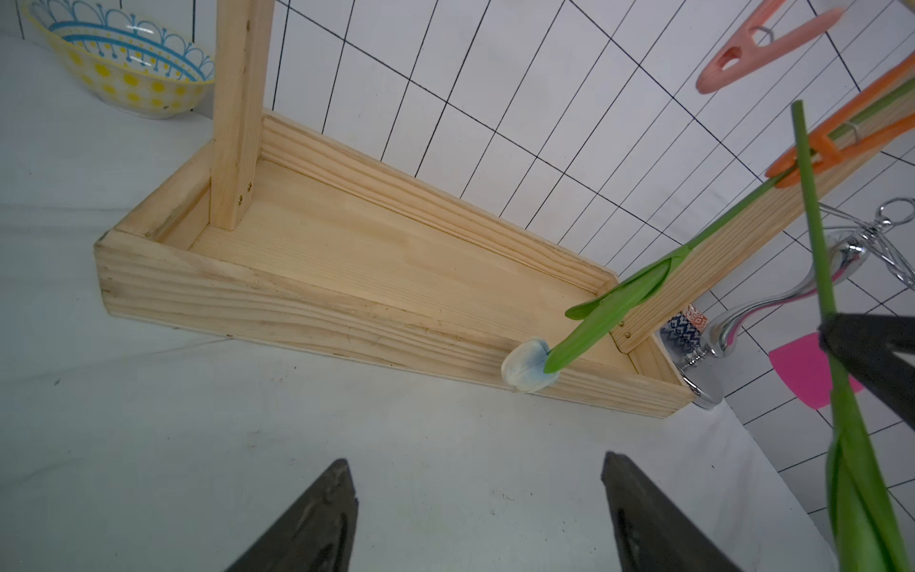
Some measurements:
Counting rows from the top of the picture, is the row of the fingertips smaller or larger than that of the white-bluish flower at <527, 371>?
larger
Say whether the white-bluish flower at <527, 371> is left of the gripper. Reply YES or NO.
NO
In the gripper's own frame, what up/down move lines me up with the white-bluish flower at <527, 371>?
0.078 m down
